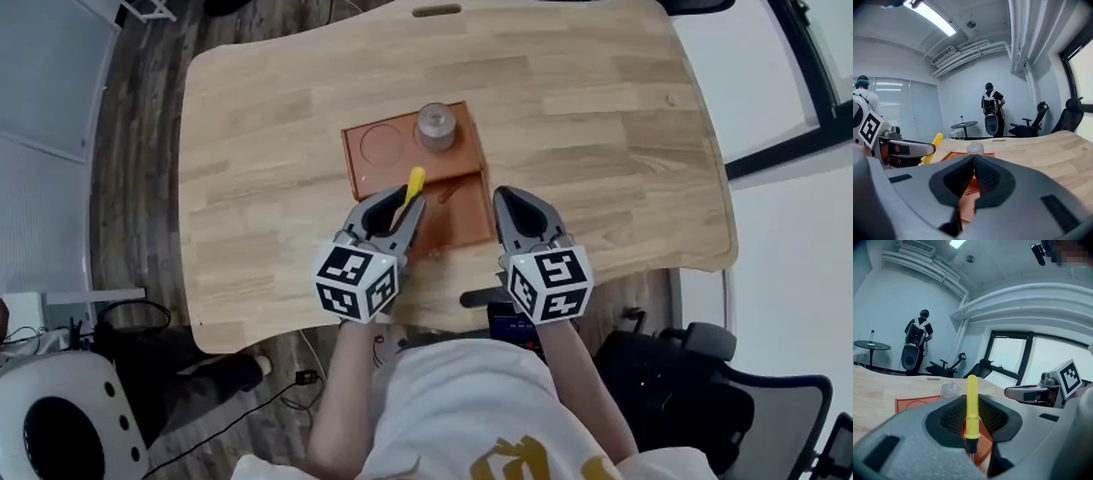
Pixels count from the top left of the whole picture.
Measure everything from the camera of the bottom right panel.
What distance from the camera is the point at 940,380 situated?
1.739ft

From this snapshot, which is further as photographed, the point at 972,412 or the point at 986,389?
the point at 986,389

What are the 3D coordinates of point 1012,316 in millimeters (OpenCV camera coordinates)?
(765, -846, 1158)

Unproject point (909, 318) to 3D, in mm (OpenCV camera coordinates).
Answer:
(-1503, -994, 1172)

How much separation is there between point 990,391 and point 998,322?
4.517 ft

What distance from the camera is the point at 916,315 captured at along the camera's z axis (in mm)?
1272

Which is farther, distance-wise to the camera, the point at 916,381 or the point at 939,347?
the point at 939,347

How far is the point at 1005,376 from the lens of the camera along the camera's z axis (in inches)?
53.80

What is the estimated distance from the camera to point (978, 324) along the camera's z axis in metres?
1.744

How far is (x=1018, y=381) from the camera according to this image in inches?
44.10

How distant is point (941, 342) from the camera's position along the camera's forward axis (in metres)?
1.923

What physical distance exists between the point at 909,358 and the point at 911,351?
13.2 cm

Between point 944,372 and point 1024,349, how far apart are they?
164.6cm

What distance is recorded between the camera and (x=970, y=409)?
0.094 m

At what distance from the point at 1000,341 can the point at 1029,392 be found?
1.663 m

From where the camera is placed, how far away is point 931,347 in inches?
69.08

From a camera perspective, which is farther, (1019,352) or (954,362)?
(954,362)
